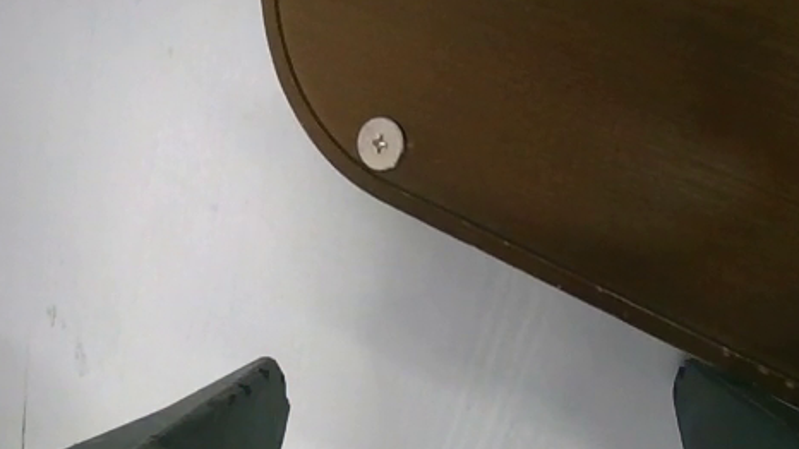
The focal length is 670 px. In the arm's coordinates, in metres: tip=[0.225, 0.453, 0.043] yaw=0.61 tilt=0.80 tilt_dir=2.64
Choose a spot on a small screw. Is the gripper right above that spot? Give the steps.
Small screw: pixel (383, 143)
Where the gripper would land: (517, 354)
Error right in the image ≈ -0.029 m
Error up in the image ≈ 0.052 m
Image right, in the arm's axes = (cos(yaw), sin(yaw)) = (cos(0.61), sin(0.61)) = (0.820, 0.573)
Image up, in the arm's axes = (-sin(yaw), cos(yaw)) = (-0.573, 0.820)
Move = error right · image right + error up · image up = -0.029 · (0.820, 0.573) + 0.052 · (-0.573, 0.820) = (-0.054, 0.026) m
Target = tip + move = (0.225, 0.453) + (-0.054, 0.026) = (0.171, 0.479) m
Distance to move = √((-0.054)² + 0.026²) = 0.060 m
Lined up (within 0.02 m)? 0.060 ≥ 0.02, so no
